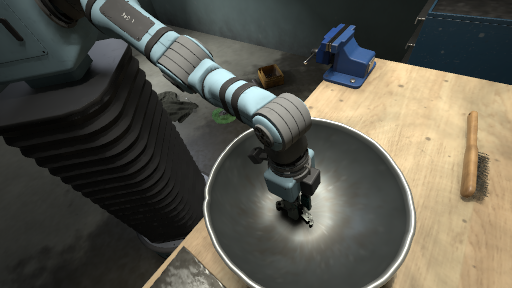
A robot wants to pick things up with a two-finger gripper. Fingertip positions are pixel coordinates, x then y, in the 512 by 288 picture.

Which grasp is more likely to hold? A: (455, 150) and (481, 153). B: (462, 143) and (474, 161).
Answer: A

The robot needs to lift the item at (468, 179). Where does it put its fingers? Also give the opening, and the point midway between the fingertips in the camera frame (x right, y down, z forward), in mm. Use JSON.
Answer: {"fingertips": [[451, 149], [499, 163]], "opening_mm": 86, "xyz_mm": [495, 28, 509]}

